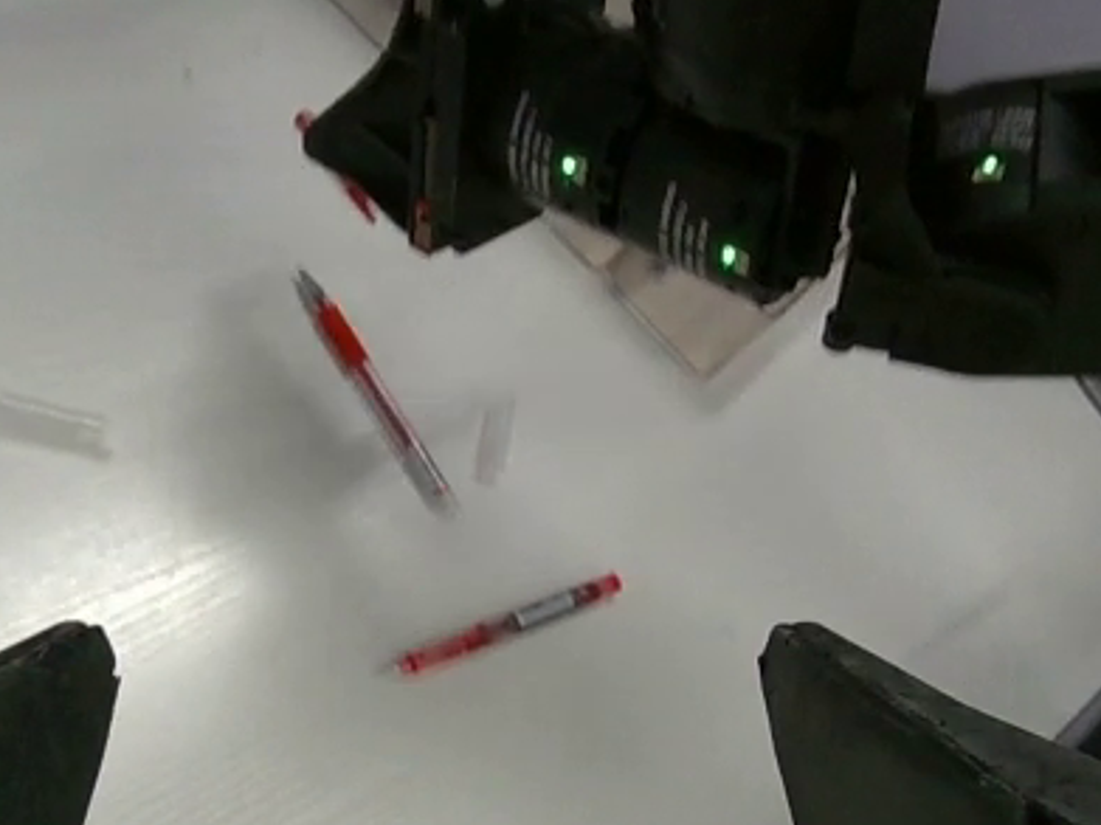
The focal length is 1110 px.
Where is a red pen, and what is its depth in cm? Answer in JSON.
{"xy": [336, 330], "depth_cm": 48.9}
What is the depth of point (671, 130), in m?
0.314
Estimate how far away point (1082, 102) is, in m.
0.298
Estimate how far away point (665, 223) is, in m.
0.320
